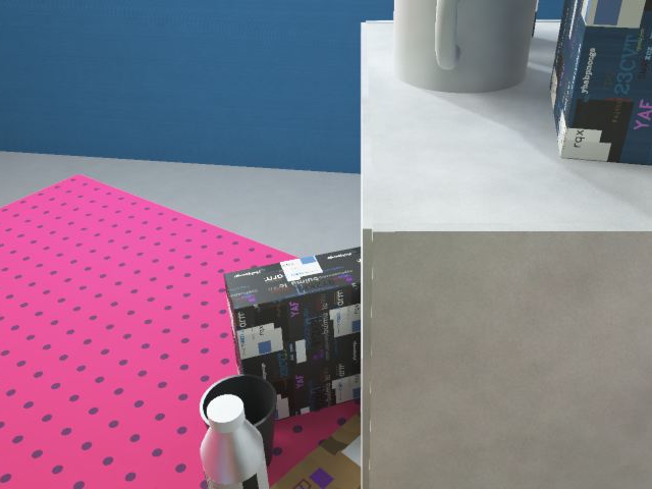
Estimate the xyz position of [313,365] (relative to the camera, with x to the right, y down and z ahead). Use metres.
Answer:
(-0.014, 0.132, 0.666)

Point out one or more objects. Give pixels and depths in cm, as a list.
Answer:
- bottle (232, 448): 50.9 cm

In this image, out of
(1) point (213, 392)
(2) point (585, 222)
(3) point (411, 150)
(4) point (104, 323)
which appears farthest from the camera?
(4) point (104, 323)

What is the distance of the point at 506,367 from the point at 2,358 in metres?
0.748

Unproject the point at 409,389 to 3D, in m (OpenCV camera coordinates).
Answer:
(0.035, 0.061, 0.256)

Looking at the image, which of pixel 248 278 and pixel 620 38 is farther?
pixel 248 278

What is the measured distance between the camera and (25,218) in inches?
43.66

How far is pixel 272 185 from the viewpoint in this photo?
9.720 feet

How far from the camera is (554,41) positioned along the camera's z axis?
1.388ft

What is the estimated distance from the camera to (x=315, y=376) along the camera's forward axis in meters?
0.676

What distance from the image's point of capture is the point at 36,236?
1055mm

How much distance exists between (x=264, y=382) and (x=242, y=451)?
123mm

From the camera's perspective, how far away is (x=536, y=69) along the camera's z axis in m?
0.369

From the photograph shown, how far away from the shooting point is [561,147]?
0.852 feet

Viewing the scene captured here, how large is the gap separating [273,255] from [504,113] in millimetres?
705

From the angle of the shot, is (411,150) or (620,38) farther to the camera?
(411,150)

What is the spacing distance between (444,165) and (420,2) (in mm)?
114

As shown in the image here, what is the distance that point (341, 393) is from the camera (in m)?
0.703
